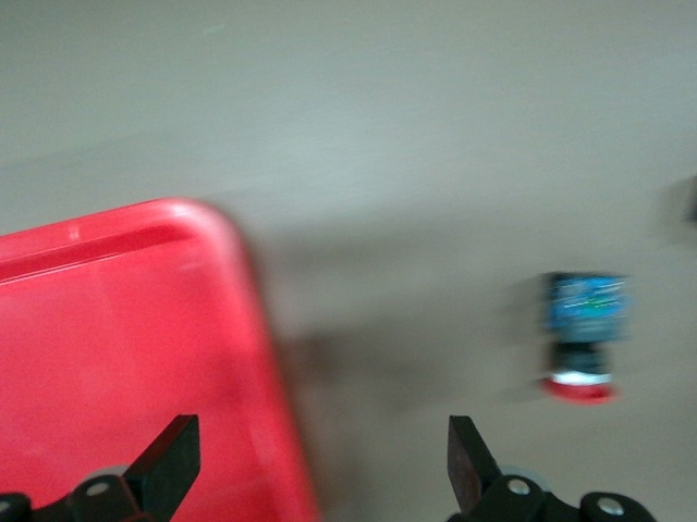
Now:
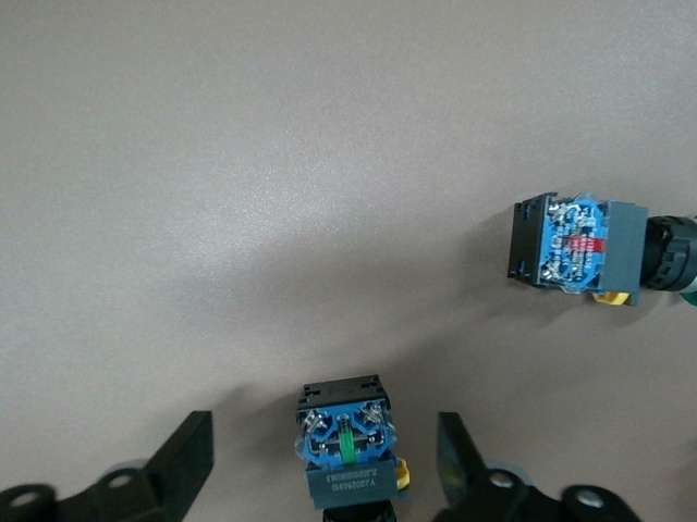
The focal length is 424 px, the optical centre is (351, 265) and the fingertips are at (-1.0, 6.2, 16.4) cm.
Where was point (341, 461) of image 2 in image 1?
[585, 314]
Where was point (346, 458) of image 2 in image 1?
[589, 312]
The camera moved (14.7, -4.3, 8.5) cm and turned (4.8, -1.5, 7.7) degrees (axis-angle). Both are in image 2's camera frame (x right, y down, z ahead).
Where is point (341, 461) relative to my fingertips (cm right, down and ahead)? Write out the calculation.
Match in image 1: (585, 314)
Lens distortion: small
Corrected for the turn = (585, 314) rotated by (-4.8, 1.5, -7.7) degrees = (609, 318)
Disparity in x = 609 - 341 = 268 px
Pixels from centre = 609 - 351 = 258 px
Depth = (focal length · move right - pixels from centre · move ahead) / disparity = (424 · 14.7 - 258 · 8.5) / 268 = (6232.8 - 2193) / 268 = 4039.8 / 268 = 15.1 cm
Right of the camera = (x - centre x) · depth / focal length = (341 - 351) · 15.1 / 424 = -0.4 cm
Down from the camera = (y - centre y) · depth / focal length = (461 - 265) · 15.1 / 424 = 7.0 cm
Offset = (right, down, depth) - fingertips = (-0.4, 7.0, 15.1) - (-1.0, 6.2, 16.4) = (0.6, 0.8, -1.3) cm
If I closed now, would that point be between the fingertips? yes
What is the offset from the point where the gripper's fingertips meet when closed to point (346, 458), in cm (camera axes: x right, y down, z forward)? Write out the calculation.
Match in image 1: (589, 312)
Lens distortion: small
Corrected for the turn = (589, 312) rotated by (-4.8, 1.5, -7.7) degrees = (613, 315)
Disparity in x = 613 - 346 = 267 px
Pixels from centre = 613 - 351 = 262 px
Depth = (focal length · move right - pixels from centre · move ahead) / disparity = (424 · 14.7 - 262 · 8.5) / 267 = (6232.8 - 2227) / 267 = 4005.8 / 267 = 15.0 cm
Right of the camera = (x - centre x) · depth / focal length = (346 - 351) · 15.0 / 424 = -0.2 cm
Down from the camera = (y - centre y) · depth / focal length = (458 - 265) · 15.0 / 424 = 6.8 cm
Offset = (right, down, depth) - fingertips = (-0.2, 6.8, 15.0) - (-1.0, 6.2, 16.4) = (0.8, 0.6, -1.4) cm
If I closed now, would that point be between the fingertips? yes
